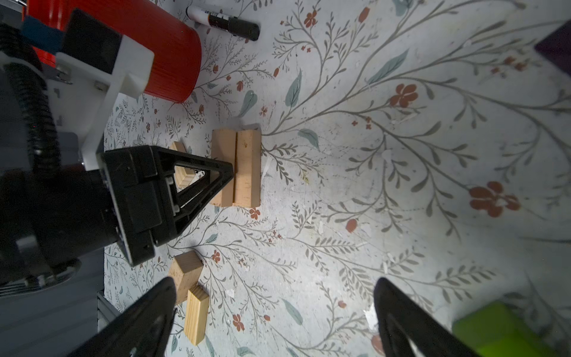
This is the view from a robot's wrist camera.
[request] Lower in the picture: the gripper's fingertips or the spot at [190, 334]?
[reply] The spot at [190, 334].
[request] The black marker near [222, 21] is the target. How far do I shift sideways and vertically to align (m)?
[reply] 0.057 metres to the left; 0.130 metres up.
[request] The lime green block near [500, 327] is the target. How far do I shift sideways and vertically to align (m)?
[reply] 0.110 metres to the right; 0.018 metres down.
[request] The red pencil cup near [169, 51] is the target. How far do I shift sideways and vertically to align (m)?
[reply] 0.128 metres to the left; 0.104 metres up.
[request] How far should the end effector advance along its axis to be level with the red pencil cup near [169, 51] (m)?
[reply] Approximately 0.228 metres.
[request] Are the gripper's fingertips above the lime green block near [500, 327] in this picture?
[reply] Yes.
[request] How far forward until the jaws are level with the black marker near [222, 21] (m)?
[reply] Approximately 0.218 metres.
